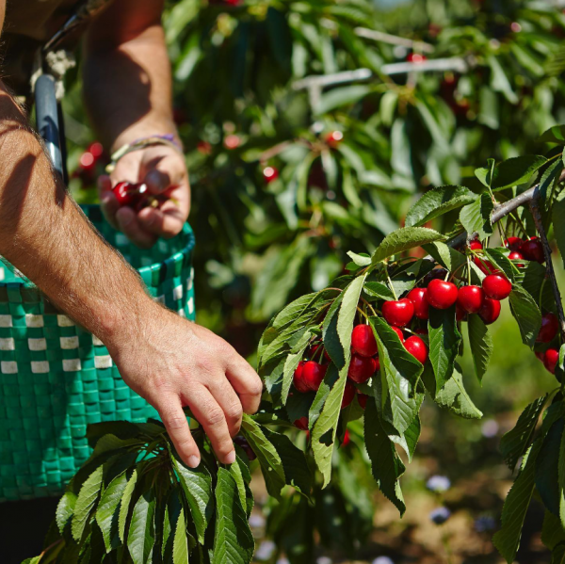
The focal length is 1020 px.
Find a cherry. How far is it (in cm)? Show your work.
Pixel: (363, 341)
Edge pixels: (358, 325), (369, 356)
Span in the image = sqrt((369 - 358)^2 + (356 - 325)^2) = 33 px
Real span ≈ 2.4 cm
Depth = focal length * real span / span in the image = 1020 * 2.4 / 33 = 74.2 cm
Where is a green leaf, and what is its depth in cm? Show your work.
Pixel: (383, 458)
Edge pixels: (367, 402), (401, 515)
Span in the image = sqrt((401 - 367)^2 + (515 - 402)^2) = 118 px
Real span ≈ 8.9 cm
Depth = focal length * real span / span in the image = 1020 * 8.9 / 118 = 76.9 cm
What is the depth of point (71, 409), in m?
0.88
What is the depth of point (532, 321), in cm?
76.5
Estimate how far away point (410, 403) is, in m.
0.73
